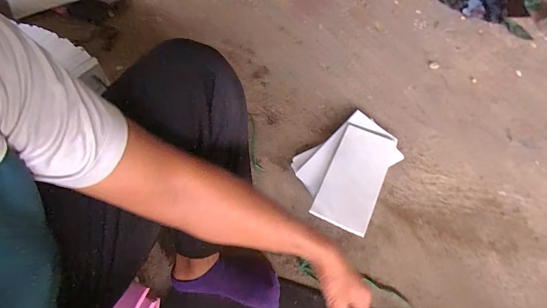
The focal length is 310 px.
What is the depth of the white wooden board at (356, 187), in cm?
79.3
